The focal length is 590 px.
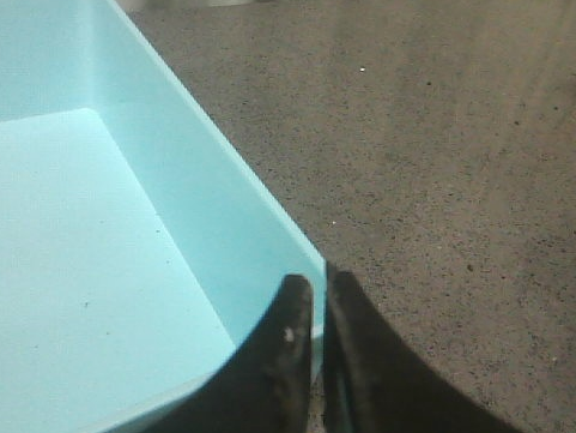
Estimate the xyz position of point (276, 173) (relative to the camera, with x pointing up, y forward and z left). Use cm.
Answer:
(3.1, 42.2, 0.9)

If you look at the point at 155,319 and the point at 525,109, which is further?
the point at 525,109

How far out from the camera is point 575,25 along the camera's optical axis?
72.0 centimetres

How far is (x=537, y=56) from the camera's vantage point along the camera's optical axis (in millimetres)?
635

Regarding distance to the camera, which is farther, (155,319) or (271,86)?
(271,86)

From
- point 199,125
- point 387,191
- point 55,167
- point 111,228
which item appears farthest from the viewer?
point 387,191

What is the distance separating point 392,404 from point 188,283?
26.9 cm

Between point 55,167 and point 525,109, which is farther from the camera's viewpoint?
point 525,109

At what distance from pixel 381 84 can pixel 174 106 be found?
293 mm

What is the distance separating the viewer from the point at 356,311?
0.097 metres

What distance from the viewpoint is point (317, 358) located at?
0.356 ft

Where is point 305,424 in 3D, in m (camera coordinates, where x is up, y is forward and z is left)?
(-0.021, 0.063, -0.002)

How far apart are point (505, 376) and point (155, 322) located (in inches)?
7.35

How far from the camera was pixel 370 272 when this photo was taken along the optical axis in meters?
0.361

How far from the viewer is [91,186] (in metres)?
0.375

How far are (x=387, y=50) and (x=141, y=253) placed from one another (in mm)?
369

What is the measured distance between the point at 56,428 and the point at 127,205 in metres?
0.139

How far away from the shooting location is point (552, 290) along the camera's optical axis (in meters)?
0.370

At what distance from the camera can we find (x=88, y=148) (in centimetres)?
40.0

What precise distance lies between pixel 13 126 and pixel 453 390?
0.397 metres

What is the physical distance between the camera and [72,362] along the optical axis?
11.38 inches

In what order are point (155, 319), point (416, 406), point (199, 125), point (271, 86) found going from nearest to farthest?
point (416, 406), point (199, 125), point (155, 319), point (271, 86)

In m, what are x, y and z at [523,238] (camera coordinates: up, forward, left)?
(-0.015, 0.404, -0.163)
